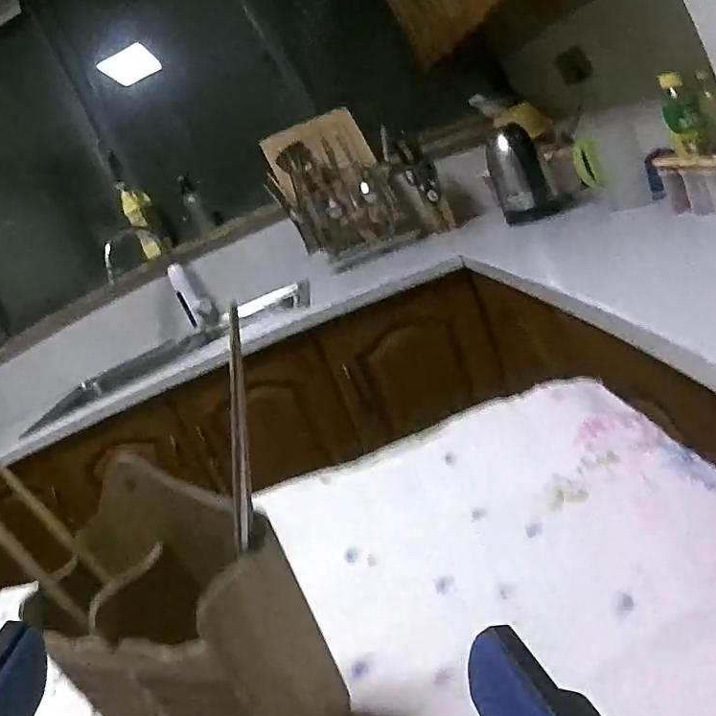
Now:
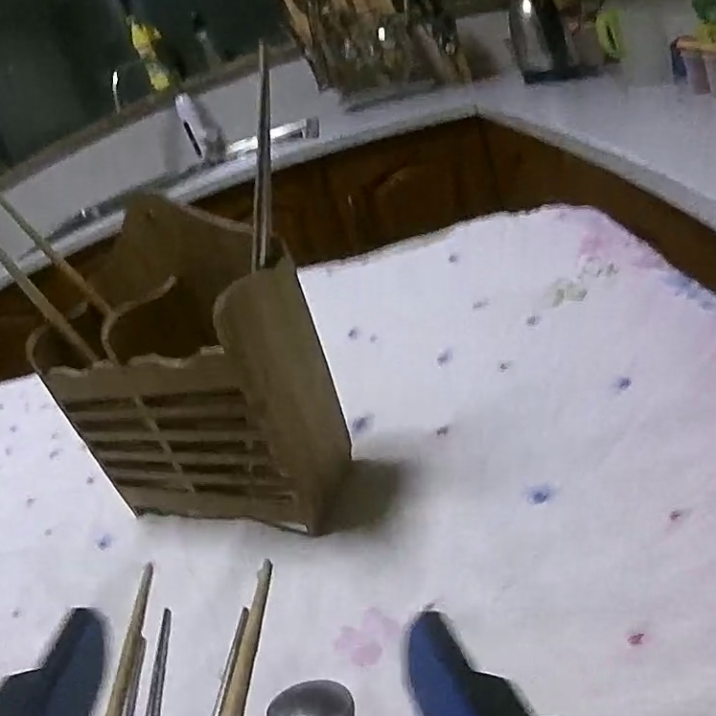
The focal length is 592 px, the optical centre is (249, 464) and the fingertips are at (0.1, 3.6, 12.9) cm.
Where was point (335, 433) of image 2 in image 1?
[331, 696]
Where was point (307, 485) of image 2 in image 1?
out of view
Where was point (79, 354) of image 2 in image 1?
[70, 618]
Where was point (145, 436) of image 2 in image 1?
[141, 704]
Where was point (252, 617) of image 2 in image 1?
out of view
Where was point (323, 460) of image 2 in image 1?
out of view
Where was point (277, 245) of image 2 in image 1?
[260, 520]
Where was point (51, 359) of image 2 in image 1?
[43, 618]
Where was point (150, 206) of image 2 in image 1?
[132, 474]
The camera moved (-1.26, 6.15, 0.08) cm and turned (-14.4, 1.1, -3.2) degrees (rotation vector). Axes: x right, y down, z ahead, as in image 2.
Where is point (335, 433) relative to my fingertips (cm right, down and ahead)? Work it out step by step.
Same point in image 1: (331, 696)
Lens distortion: too large to triangulate
Estimated depth ≈ 31.2 cm
Right of the camera = (x - centre x) × depth / focal length = (335 - 249) × 31.2 / 592 = 4.5 cm
Down from the camera = (y - centre y) × depth / focal length = (433 - 464) × 31.2 / 592 = -1.6 cm
Offset = (right, down, depth) - fingertips = (4.5, -1.6, 31.2) - (0.1, 3.6, 12.9) = (4.4, -5.2, 18.3) cm
Would closing now pinch that exact spot? no
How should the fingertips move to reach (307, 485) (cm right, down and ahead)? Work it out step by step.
Same point in image 1: out of view, so can't triangulate
Estimated depth ≈ 28.9 cm
Right of the camera = (x - centre x) × depth / focal length = (307 - 249) × 28.9 / 592 = 2.8 cm
Down from the camera = (y - centre y) × depth / focal length = (485 - 464) × 28.9 / 592 = 1.0 cm
Offset = (right, down, depth) - fingertips = (2.8, 1.0, 28.9) - (0.1, 3.6, 12.9) = (2.7, -2.6, 16.0) cm
Would closing now pinch that exact spot? no
